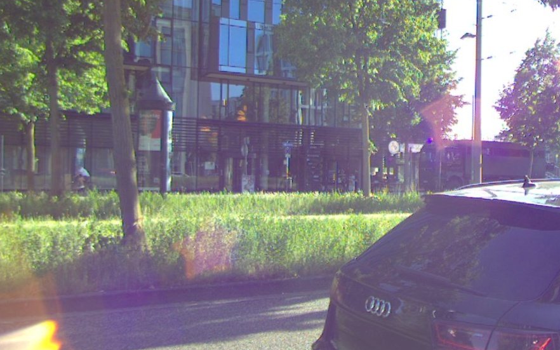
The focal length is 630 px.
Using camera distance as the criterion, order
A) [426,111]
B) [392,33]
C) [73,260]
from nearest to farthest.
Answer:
[73,260] → [392,33] → [426,111]

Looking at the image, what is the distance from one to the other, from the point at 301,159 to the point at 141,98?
106 feet

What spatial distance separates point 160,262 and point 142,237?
1.08 metres

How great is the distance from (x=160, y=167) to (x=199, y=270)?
71.3 feet

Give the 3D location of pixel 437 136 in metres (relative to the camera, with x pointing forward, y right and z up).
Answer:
(37.00, 9.61, 2.26)

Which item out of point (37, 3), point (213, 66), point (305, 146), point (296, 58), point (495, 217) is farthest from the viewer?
point (305, 146)

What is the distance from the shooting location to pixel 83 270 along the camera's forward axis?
7188 mm

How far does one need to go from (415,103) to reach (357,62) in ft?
43.0

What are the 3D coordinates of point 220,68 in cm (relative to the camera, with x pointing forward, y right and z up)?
(4444, -400, 710)

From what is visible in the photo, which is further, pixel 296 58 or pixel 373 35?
pixel 373 35

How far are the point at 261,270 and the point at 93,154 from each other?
3785 cm

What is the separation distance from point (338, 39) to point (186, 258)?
43.4ft

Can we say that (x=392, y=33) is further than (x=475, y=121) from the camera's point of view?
No

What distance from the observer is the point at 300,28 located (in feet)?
64.4

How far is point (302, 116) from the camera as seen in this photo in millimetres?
52309

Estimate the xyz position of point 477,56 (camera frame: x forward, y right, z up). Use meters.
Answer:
(24.12, 7.90, 4.56)

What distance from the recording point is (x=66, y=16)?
58.8ft

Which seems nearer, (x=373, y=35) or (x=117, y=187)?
(x=117, y=187)

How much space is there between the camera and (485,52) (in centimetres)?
2349

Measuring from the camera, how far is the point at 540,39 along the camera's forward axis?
40126mm

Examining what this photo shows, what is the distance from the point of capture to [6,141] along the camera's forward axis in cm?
4123

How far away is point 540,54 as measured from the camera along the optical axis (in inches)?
1553

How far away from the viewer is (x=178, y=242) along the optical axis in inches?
307
